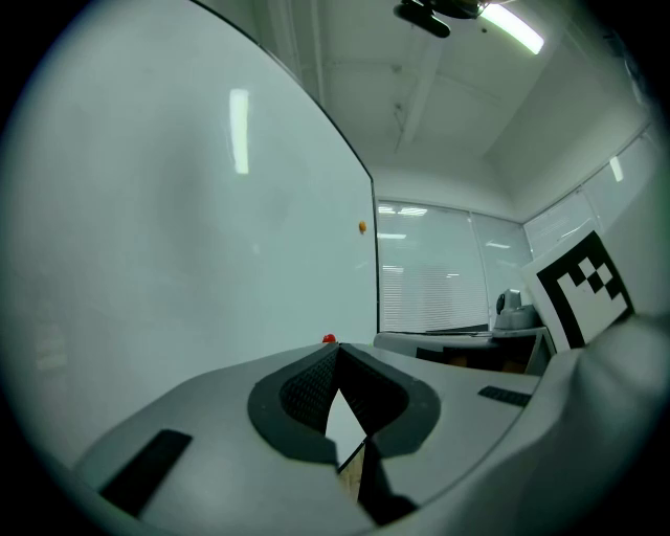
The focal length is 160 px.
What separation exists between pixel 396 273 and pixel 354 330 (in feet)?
4.085

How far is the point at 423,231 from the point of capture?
152.8 centimetres

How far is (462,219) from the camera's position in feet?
5.093

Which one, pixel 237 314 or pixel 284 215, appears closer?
pixel 237 314

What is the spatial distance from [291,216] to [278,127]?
154 mm

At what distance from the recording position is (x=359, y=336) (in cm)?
33.2

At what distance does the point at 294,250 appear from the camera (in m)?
0.207

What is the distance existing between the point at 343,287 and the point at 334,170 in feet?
0.851

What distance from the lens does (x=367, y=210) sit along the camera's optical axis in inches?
18.36

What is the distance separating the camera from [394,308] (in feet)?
4.471

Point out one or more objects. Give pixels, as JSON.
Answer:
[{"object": "red magnet", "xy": [330, 339]}]

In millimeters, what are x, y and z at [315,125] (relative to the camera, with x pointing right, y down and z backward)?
(-45, -316, -281)

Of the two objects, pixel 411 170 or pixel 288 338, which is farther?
pixel 411 170

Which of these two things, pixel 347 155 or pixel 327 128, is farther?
pixel 347 155

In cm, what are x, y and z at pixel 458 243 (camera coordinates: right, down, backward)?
(134.8, -25.9, -148.6)

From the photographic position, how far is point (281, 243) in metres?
0.189

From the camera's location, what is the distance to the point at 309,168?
0.250 metres

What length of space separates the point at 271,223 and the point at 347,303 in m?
0.201
